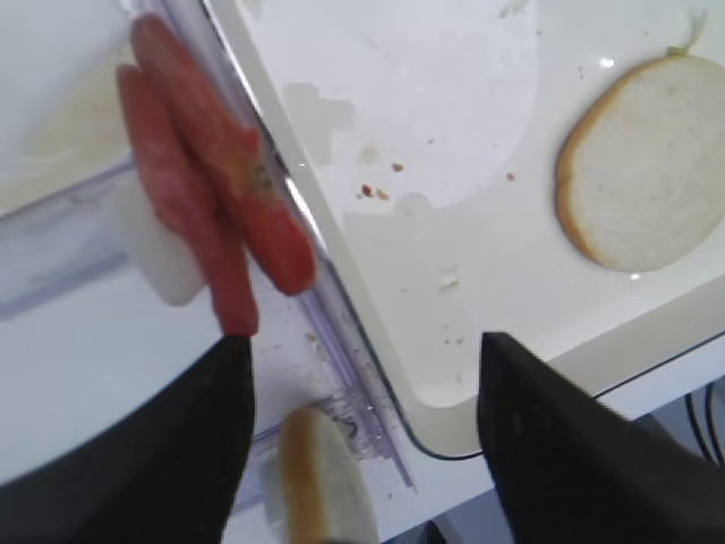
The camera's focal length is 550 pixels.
estimated depth of the red tomato slices at 203,215 = 16 centimetres
the point at 459,195 camera distance = 23 centimetres
the point at 60,283 vs the point at 195,206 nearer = The point at 195,206
the point at 83,40 distance from viewpoint = 18 centimetres
closest to lens, the point at 289,117 or the point at 645,146 = The point at 289,117
distance between the red tomato slices at 203,215 and the point at 349,244 = 8 centimetres
Euclidean the point at 195,206–the point at 83,40 = 7 centimetres
